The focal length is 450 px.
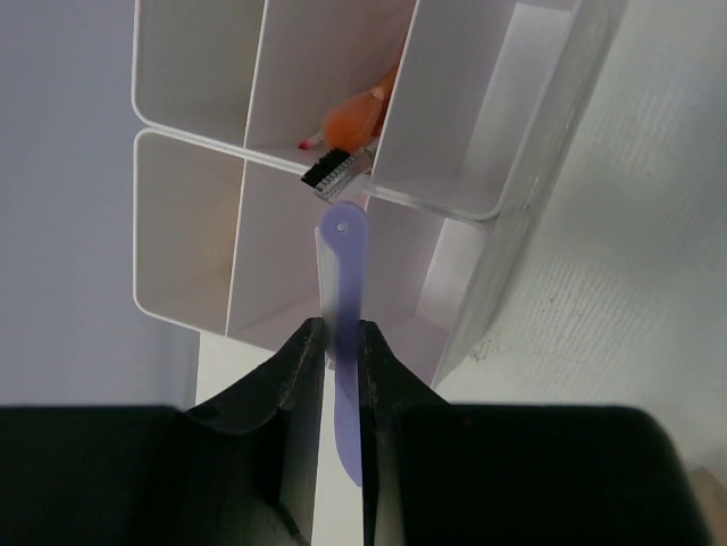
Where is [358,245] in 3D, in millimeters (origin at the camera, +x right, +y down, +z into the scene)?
(0, -11, 134)

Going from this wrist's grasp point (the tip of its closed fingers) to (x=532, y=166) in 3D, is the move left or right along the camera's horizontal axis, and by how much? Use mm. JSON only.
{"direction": "right", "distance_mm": 79}

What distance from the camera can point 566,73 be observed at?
6.60 inches

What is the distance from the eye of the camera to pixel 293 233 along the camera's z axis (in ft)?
0.779

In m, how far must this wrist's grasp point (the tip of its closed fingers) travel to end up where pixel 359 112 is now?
0.089

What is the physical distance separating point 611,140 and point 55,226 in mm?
368

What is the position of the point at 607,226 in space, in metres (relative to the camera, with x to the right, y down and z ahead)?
(0.122, -0.026, 0.216)

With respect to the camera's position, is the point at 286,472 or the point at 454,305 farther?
the point at 454,305

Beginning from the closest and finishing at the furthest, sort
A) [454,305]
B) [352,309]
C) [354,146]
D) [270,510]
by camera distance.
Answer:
[270,510]
[352,309]
[354,146]
[454,305]

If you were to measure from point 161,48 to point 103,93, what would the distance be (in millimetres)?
173

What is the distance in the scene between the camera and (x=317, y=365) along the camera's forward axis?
11.8 cm

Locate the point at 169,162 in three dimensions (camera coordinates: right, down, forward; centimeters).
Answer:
(-8.9, -5.6, 20.9)

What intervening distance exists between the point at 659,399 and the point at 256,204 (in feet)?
0.723

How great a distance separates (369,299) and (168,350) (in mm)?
340

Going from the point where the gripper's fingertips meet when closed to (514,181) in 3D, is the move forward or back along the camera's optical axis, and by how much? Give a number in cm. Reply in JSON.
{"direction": "forward", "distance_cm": 2.0}

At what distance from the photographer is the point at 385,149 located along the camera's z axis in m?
0.176

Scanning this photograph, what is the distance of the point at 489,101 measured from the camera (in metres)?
0.230

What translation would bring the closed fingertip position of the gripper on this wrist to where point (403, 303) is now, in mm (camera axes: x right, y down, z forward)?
(32, -3, 117)

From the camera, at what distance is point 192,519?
0.138 ft

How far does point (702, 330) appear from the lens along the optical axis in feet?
0.668

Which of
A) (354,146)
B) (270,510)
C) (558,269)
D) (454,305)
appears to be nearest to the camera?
(270,510)

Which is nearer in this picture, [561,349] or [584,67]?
[584,67]

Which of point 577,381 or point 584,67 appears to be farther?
point 577,381

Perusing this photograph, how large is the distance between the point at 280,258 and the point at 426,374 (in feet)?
0.318

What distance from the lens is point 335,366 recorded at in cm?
15.3

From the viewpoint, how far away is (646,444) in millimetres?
32

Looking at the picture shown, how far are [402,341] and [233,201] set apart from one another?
0.409 ft
